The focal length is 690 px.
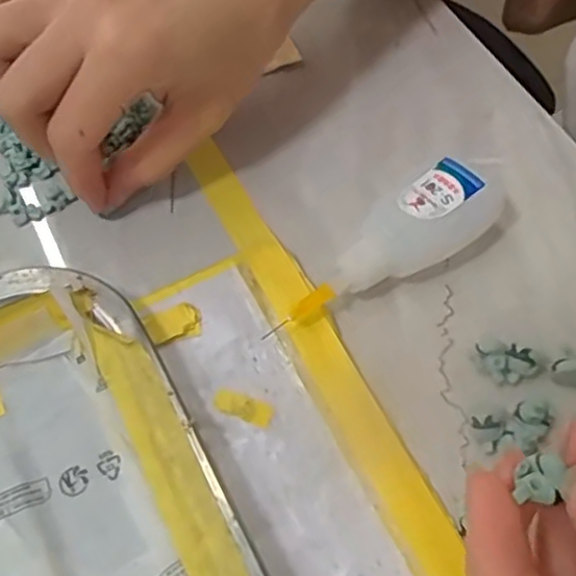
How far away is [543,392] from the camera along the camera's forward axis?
0.812 ft

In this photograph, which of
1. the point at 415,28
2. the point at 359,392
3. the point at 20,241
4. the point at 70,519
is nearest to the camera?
the point at 70,519

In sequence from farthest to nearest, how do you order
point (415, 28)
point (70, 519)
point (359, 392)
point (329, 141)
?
point (415, 28), point (329, 141), point (359, 392), point (70, 519)

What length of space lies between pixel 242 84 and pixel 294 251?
65 mm

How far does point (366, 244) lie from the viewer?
0.254 m

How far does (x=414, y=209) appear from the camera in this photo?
256mm

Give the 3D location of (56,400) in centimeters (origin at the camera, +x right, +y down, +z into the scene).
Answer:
(-7.9, 3.9, 23.2)

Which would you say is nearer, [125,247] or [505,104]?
[125,247]

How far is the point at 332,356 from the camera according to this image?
0.247 m

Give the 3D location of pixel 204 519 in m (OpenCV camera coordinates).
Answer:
(-0.025, 0.068, 0.200)

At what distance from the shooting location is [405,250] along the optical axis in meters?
0.252

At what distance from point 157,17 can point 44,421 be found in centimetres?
13.9

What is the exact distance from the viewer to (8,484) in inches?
8.56

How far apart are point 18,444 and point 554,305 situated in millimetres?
197

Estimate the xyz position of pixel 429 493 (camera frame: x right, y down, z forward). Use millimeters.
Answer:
(45, 66, 225)

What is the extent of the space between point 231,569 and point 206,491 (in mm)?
23

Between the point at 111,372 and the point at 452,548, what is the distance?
0.120 meters

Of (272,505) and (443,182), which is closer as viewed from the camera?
(272,505)

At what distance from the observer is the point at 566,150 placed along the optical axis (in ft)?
0.979

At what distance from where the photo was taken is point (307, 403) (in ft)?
0.777

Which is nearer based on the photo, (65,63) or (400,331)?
(65,63)

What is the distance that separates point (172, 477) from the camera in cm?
20.5

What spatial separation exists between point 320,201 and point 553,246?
0.091 m
